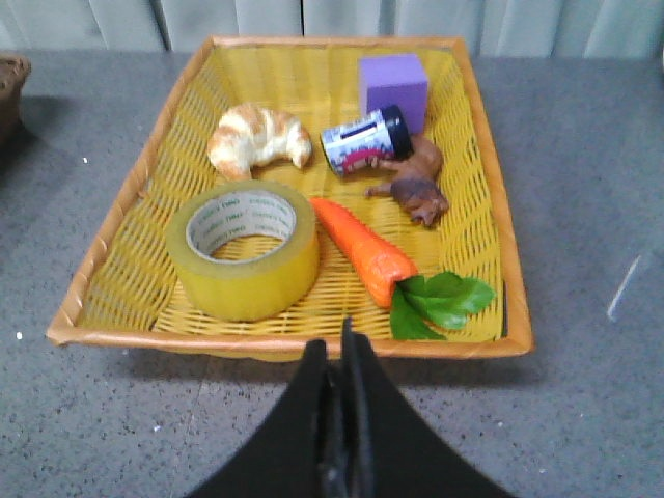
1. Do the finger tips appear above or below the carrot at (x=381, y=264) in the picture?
Below
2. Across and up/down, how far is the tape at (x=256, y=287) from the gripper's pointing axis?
Left by 5.4 cm, down by 8.5 cm
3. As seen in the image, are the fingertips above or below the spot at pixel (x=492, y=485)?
Above
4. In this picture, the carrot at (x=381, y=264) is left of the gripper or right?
Right
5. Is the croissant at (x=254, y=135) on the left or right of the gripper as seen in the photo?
Left
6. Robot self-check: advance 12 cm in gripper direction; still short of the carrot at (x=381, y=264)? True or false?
True
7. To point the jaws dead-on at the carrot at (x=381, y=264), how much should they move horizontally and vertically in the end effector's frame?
Right by 3.3 cm, down by 7.6 cm
